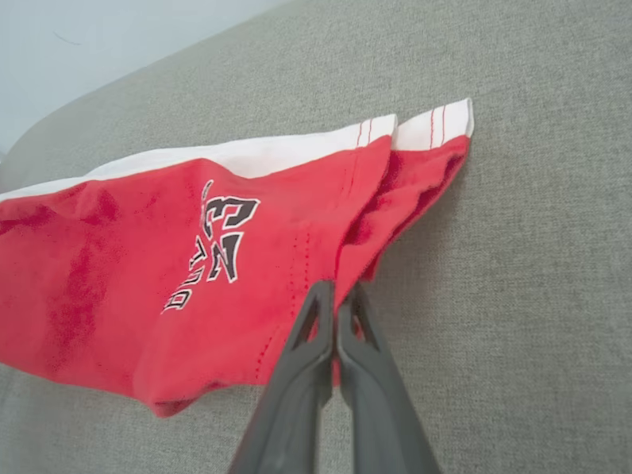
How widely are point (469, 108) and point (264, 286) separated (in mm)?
123

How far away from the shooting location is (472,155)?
16.6cm

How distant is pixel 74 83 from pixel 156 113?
514 millimetres

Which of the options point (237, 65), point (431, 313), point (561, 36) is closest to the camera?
point (431, 313)

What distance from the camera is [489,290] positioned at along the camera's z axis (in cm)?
13.9

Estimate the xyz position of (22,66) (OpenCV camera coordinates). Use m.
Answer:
(-0.508, -0.296, 0.701)

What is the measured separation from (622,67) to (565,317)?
0.367ft

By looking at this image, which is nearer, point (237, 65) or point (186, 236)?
point (186, 236)

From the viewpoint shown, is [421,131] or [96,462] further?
[96,462]

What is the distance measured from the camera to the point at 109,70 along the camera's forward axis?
2.214 feet

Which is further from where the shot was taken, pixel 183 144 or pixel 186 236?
pixel 183 144

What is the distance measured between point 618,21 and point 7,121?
1069 mm

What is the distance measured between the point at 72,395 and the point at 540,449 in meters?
0.245

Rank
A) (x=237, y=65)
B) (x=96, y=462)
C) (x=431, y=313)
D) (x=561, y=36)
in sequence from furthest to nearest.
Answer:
(x=237, y=65), (x=96, y=462), (x=561, y=36), (x=431, y=313)

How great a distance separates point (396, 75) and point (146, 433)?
228 mm

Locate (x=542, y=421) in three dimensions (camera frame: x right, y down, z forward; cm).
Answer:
(7.3, 6.0, 11.7)

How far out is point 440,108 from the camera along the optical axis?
0.595 feet

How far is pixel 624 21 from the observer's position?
16.2 cm

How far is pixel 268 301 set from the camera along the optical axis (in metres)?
0.135

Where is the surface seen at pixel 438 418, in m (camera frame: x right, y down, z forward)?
(0.043, 0.064, 0.132)

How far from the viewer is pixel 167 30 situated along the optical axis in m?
0.584

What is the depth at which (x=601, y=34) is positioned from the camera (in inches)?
6.49

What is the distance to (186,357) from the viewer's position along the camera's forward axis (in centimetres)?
14.6
